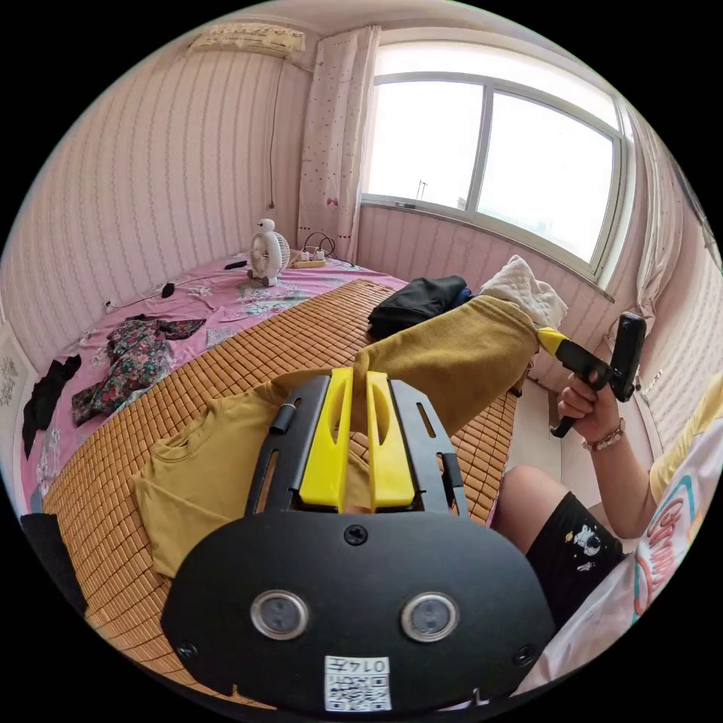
What distance separates the point at column 247, row 305 from the point at column 250, row 215? Answer in inches. Reply in plain English. That's roughly 41.9 inches.
What distance separates the point at column 249, row 390 from the point at column 180, row 327? Answer in inches. Reply in plain English. That's roughly 17.9 inches.
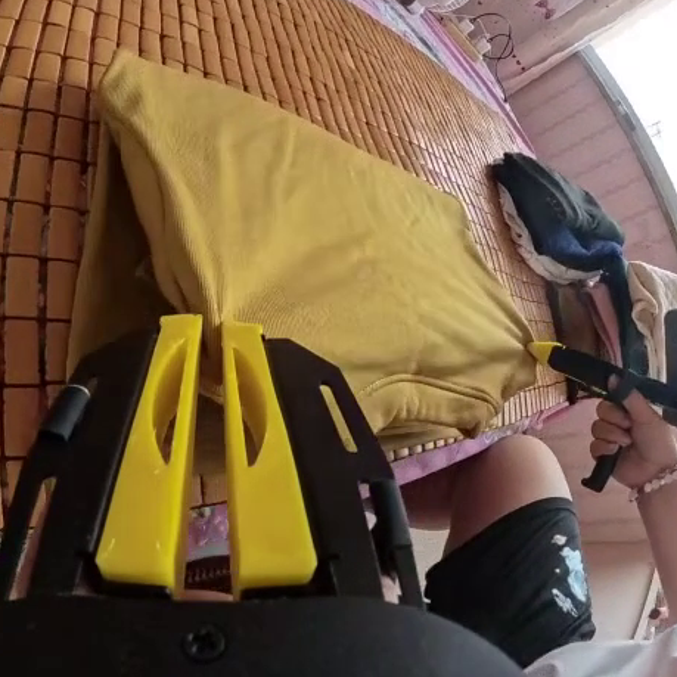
What distance separates the point at column 418, row 12 from the point at column 105, row 117? Answer in inches. Reply in plain English. That's roughly 40.9 inches.
What distance separates the point at column 332, row 531 from the point at column 74, row 186? Answer in inches. Reply in plain English. That's roughly 9.2 inches.
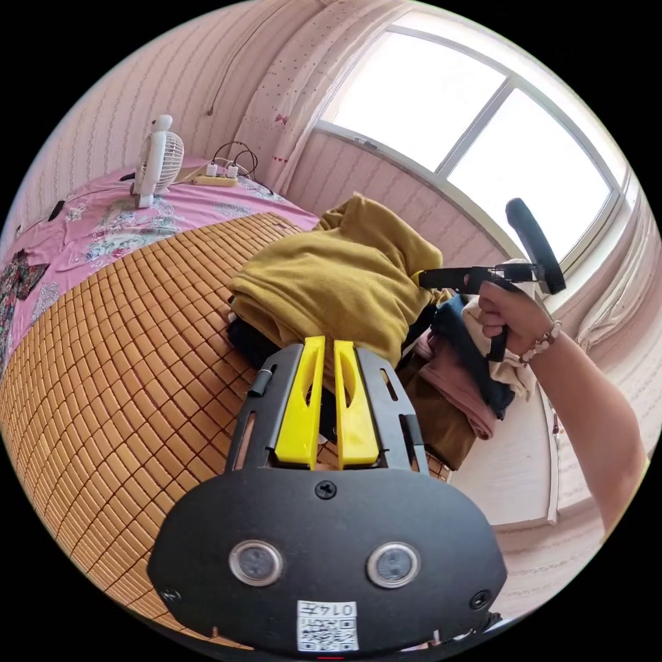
What distance separates the point at column 430, row 343 from the point at column 441, row 385? Answer in inches. Reply in plain English. That's roughly 2.8 inches.
What distance separates the point at column 458, row 377 from the point at column 249, row 349? Answer in inches. Reply in plain English. That's roughly 12.2 inches.
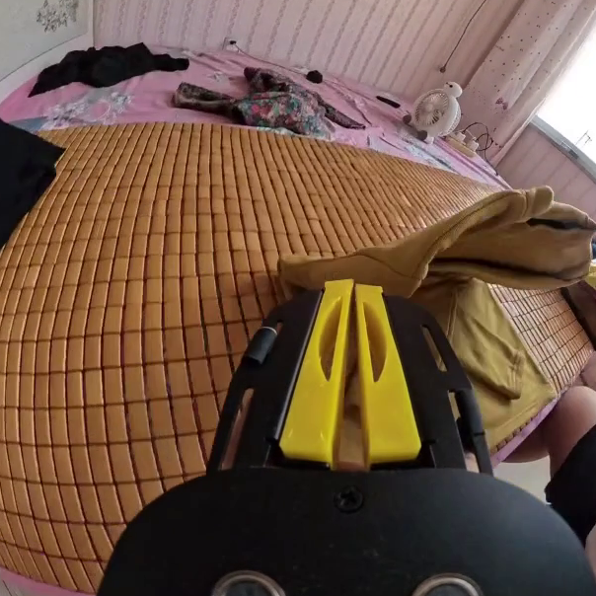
What distance separates the point at column 443, row 162 from the point at column 175, row 318? Answer in inches. Reply in plain English. That's roughly 38.7 inches.
What distance separates the point at column 532, row 454 from the point at column 409, row 447? Answer in inches. Reply in plain English. That's roughly 24.8 inches.
